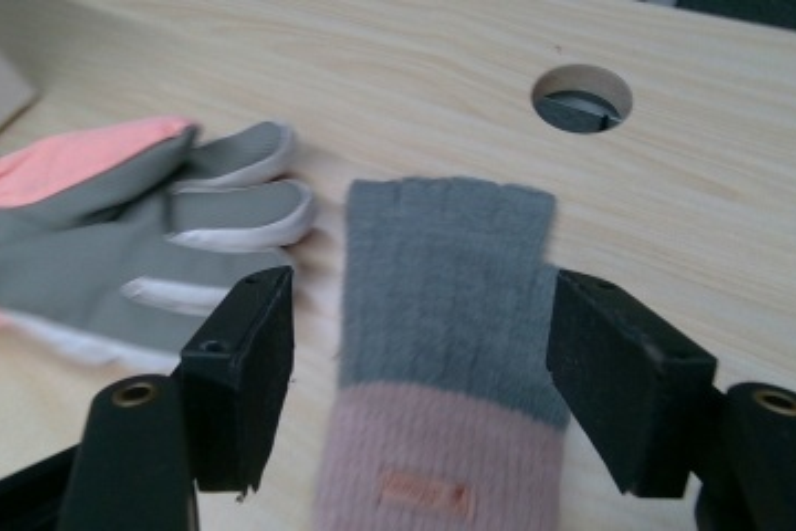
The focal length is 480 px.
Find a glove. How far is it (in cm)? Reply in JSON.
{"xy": [100, 262], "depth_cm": 19.7}
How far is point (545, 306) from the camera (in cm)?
19.6
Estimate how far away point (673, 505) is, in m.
0.16
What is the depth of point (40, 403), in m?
0.21
